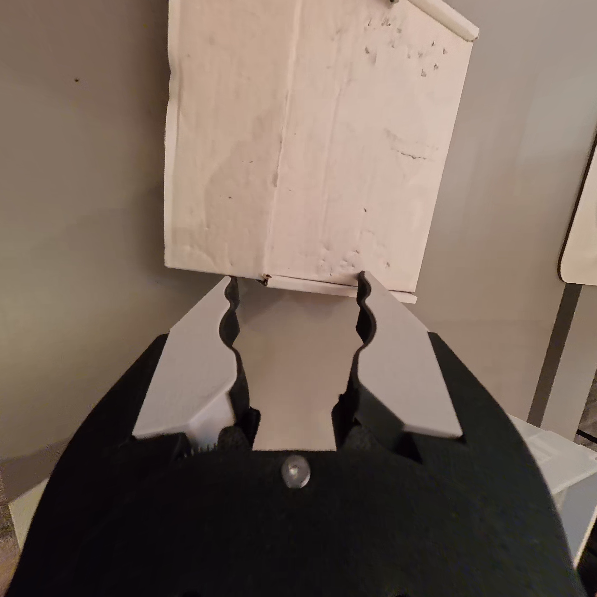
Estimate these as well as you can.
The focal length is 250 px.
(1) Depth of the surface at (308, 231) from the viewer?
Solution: Along the camera's viewing axis, the surface at (308, 231) is 5.2 inches out.
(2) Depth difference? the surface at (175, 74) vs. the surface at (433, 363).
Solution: How much farther the surface at (175, 74) is than the surface at (433, 363) from the camera: 1.1 inches.
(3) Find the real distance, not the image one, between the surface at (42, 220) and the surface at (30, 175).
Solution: A straight line from the surface at (42, 220) to the surface at (30, 175) would be 0.8 inches long.
